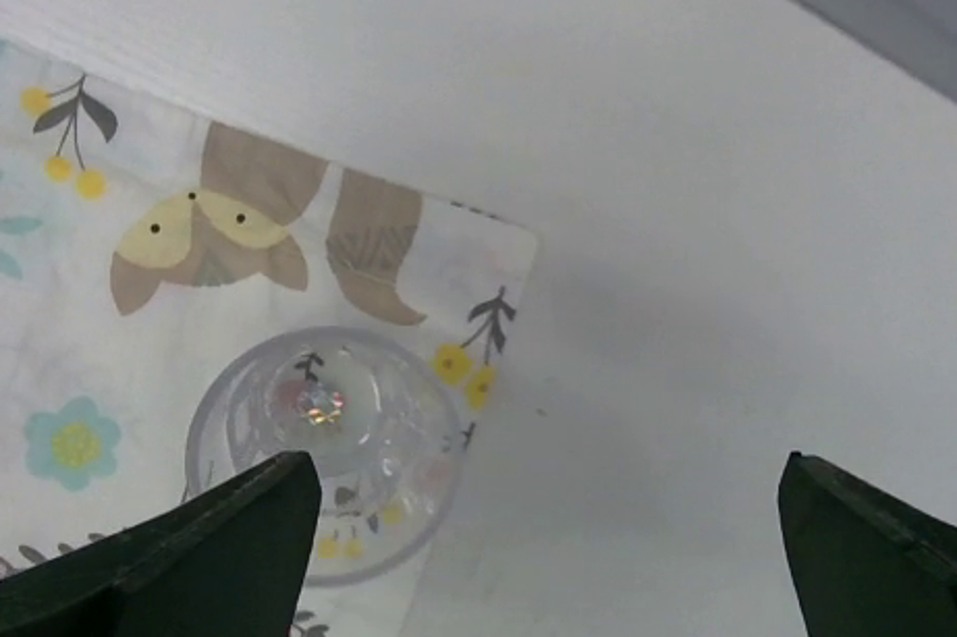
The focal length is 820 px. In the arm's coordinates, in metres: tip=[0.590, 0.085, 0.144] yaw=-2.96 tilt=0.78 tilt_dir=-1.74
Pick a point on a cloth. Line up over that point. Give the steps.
Cloth: pixel (96, 243)
Spot straight below the gripper: (427, 373)
Gap right in the picture ~ -0.095 m
Gap up in the picture ~ 0.043 m
Picture right, in the arm's axes = (cos(yaw), sin(yaw)) = (cos(-2.96), sin(-2.96)) = (-0.984, -0.181)
Picture up, in the arm's axes = (-sin(yaw), cos(yaw)) = (0.181, -0.984)
Move = gap right * picture right + gap up * picture up = -0.095 * (-0.984, -0.181) + 0.043 * (0.181, -0.984) = (0.101, -0.025) m
New position = tip + move = (0.590, 0.085) + (0.101, -0.025) = (0.691, 0.060) m
Distance to move = sqrt(0.101**2 + (-0.025)**2) = 0.104 m
Already lined up (within 0.02 m)? 0.104 >= 0.02, so no
